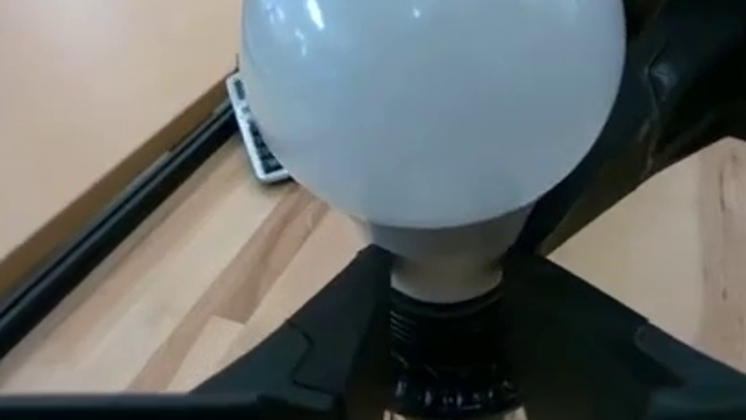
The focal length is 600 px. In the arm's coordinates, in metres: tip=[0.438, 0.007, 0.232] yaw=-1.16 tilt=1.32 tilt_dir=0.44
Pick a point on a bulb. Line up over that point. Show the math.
Bulb: at (435, 35)
Going straight down, the gripper lands at: (450, 271)
Gap right in the image ≈ -0.001 m
Gap up in the image ≈ -0.012 m, ignoring height (the point only appears above the landing spot because of the viewpoint)
Image right, in the arm's axes = (cos(yaw), sin(yaw)) = (cos(-1.16), sin(-1.16)) = (0.399, -0.917)
Image up, in the arm's axes = (-sin(yaw), cos(yaw)) = (0.917, 0.399)
Move = gap right × image right + gap up × image up = -0.001 × (0.399, -0.917) + (-0.012) × (0.917, 0.399) = (-0.011, -0.004) m
Goal = tip + move = (0.438, 0.007) + (-0.011, -0.004) = (0.427, 0.003) m
Length of the move = √((-0.011)² + (-0.004)²) = 0.012 m
Lined up before the move (within 0.02 m)? 0.012 < 0.02, so yes
